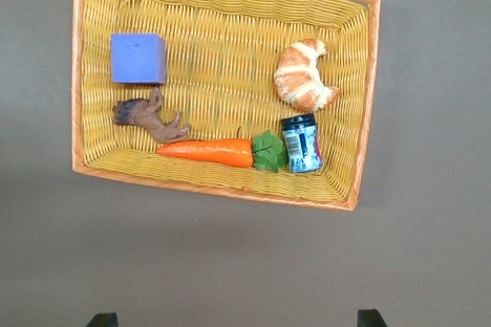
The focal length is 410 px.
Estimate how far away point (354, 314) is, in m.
0.644
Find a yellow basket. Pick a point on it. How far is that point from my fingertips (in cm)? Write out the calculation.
Where the fingertips would meet: pixel (240, 317), depth: about 16.4 cm
Yellow basket: pixel (226, 23), depth: about 58.3 cm
Ahead = object depth - fingertip depth = 58.3 - 16.4 = 41.9 cm
Right of the fingertips: about -4.8 cm
Down from the fingertips: about -27.0 cm
Straight-line distance = sqrt(ahead^2 + right^2 + down^2) = sqrt(41.9^2 + (-4.8)^2 + (-27.0)^2) = 50.1 cm
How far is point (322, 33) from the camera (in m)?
0.582
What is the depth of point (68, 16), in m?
0.586
